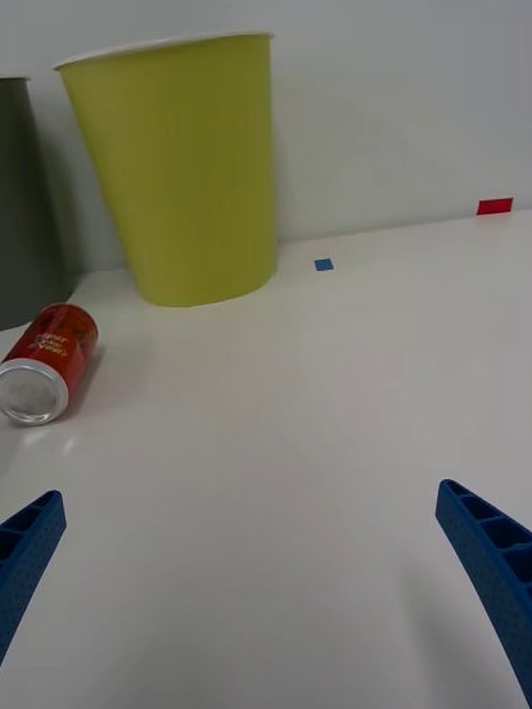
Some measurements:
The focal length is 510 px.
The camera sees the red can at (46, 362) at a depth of 33.4 centimetres.
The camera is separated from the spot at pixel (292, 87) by 57.0 centimetres.
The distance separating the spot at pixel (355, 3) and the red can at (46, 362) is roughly 49.2 centimetres.
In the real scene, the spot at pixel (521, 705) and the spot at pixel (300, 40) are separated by 59.6 centimetres, point to point.
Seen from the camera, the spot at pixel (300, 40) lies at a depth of 54.5 centimetres.
